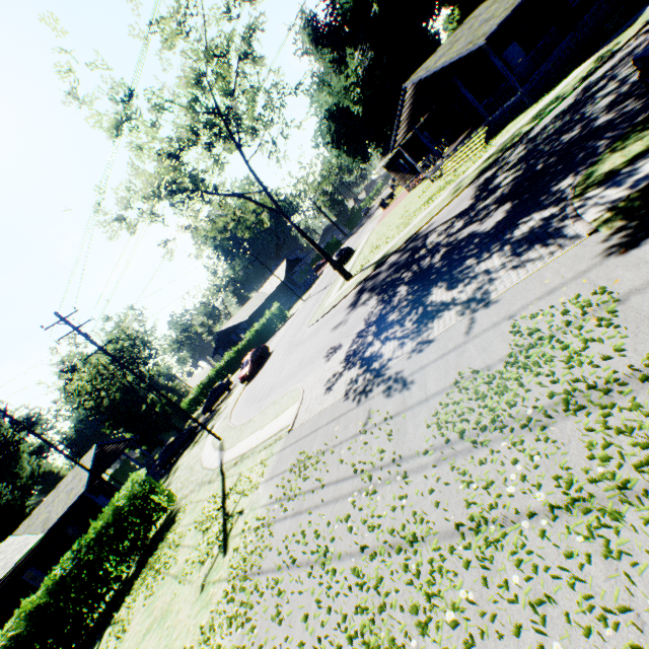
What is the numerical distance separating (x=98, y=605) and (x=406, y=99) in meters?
33.7

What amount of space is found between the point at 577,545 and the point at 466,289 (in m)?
6.34

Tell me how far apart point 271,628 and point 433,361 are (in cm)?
572

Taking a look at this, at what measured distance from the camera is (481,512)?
12.9 feet

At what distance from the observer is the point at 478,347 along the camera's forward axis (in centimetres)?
641

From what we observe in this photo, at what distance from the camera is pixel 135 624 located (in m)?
10.2

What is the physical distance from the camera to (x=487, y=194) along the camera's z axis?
13.3 m

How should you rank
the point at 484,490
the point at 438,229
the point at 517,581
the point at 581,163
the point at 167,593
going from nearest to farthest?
1. the point at 517,581
2. the point at 484,490
3. the point at 581,163
4. the point at 167,593
5. the point at 438,229

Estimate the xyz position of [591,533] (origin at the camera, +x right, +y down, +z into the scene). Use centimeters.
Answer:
(246, 193, 299)

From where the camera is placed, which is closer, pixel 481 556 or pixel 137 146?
pixel 481 556

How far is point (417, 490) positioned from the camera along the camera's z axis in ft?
16.3

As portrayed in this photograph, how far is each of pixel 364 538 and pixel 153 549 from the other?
14592 millimetres

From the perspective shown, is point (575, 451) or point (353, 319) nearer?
point (575, 451)

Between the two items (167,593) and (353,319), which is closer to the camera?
(167,593)

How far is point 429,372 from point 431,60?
24.5 meters

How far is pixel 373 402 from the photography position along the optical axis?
27.0ft

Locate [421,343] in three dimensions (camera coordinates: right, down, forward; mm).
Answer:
(2520, 488, 8445)

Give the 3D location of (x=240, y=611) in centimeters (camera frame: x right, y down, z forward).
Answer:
(-163, 560, 632)

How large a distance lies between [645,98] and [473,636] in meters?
12.3

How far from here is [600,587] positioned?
271cm

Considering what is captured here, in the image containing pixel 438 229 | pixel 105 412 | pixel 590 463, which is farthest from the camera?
pixel 105 412

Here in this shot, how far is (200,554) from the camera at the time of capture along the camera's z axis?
1007cm

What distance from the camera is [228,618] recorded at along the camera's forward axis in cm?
649
